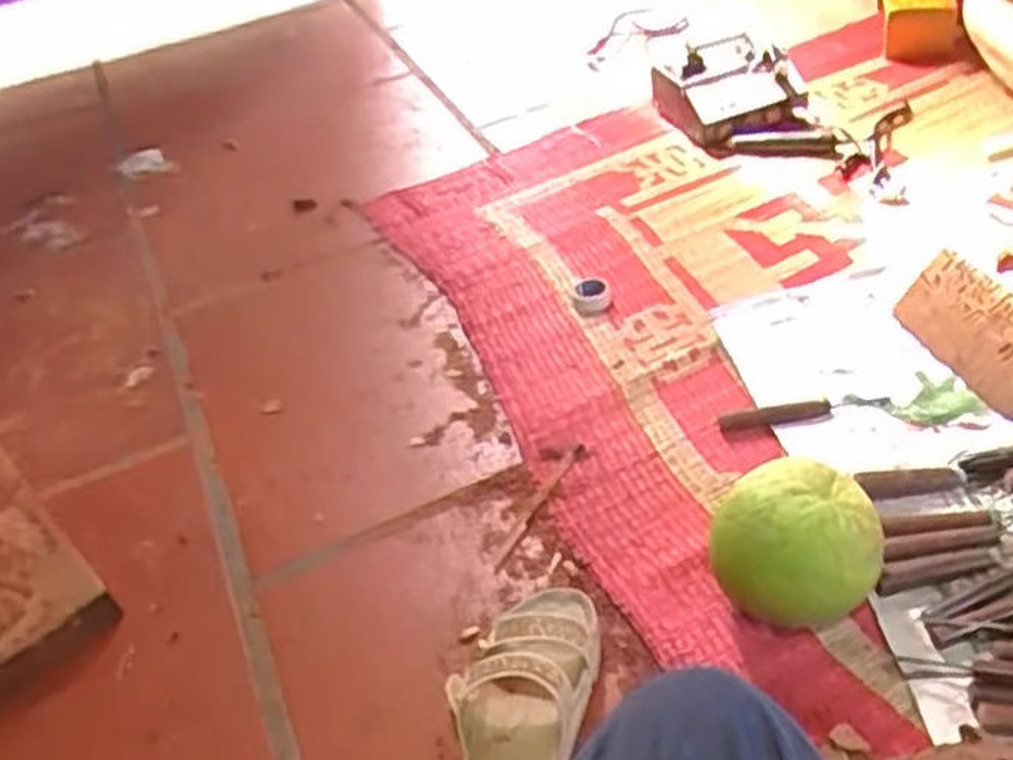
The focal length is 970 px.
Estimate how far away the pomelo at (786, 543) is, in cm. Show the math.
Edges: (708, 541), (884, 541)
Physical size ≈ 14.3 cm
Size in pixels = 884 - 708 = 176 px
Depth = focal length * physical size / size in pixels = 970 * 14.3 / 176 = 78.8 cm
